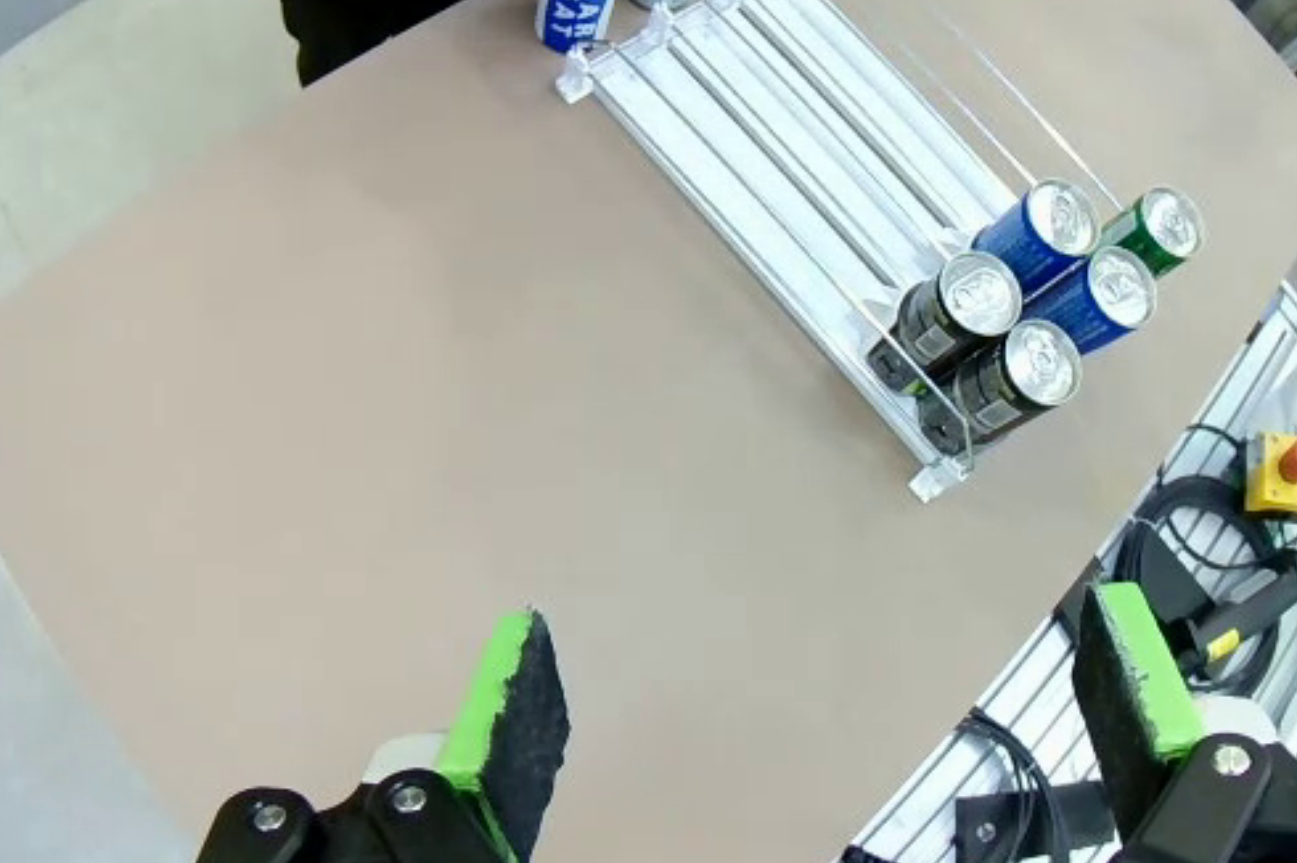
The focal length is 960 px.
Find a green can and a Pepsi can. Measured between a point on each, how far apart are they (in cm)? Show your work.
Green can: at (1160, 228), depth: about 56.9 cm
Pepsi can: at (1107, 295), depth: about 53.8 cm
Difference in the image plane: about 6.8 cm
Depth difference = 56.9 - 53.8 = 3.1 cm
Distance = sqrt(difference in the image plane^2 + depth difference^2) = sqrt(6.8^2 + 3.1^2) = 7.5 cm
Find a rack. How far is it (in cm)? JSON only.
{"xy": [819, 154], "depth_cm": 67.8}
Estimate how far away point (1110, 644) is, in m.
0.118
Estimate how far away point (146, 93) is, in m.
1.438
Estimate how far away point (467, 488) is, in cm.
53.6
